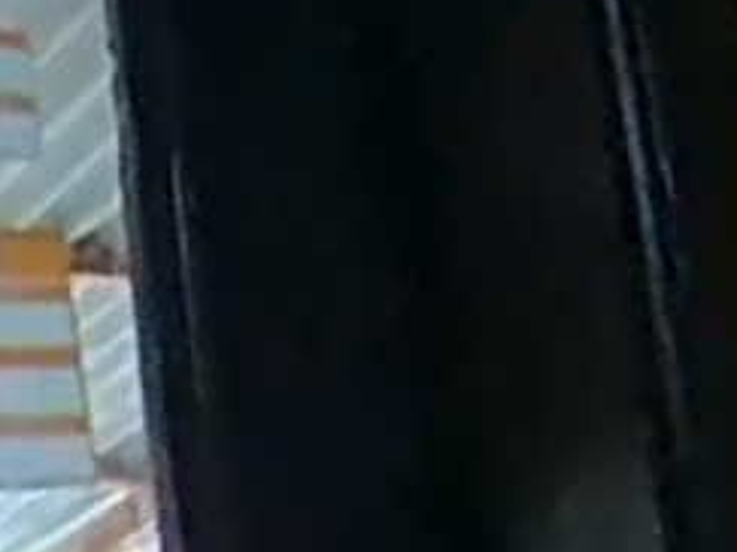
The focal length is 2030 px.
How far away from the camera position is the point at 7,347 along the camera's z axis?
0.446 metres

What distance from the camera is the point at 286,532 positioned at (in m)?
0.491

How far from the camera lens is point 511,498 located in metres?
0.440

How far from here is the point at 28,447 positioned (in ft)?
1.455

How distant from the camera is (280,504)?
1.600ft
